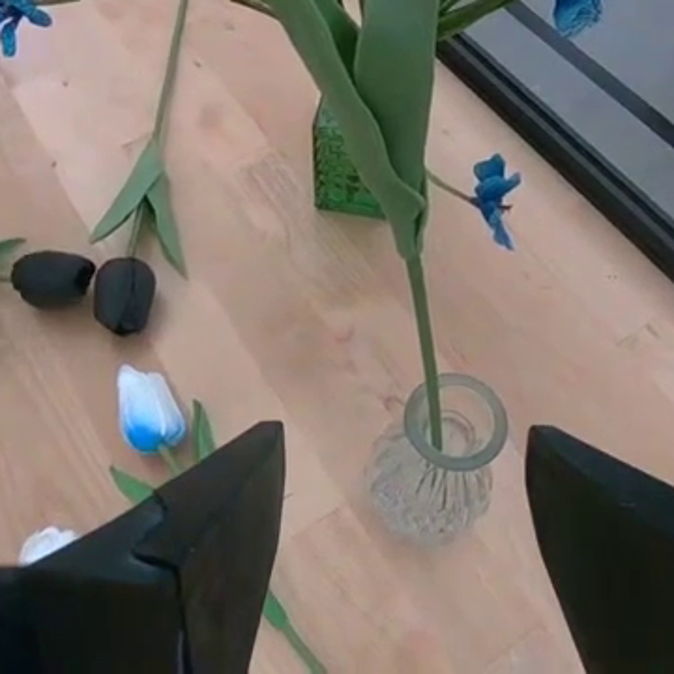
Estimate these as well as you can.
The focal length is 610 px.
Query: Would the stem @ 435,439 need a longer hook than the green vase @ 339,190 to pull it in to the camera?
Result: no
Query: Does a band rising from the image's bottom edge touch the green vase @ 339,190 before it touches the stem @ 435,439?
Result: no
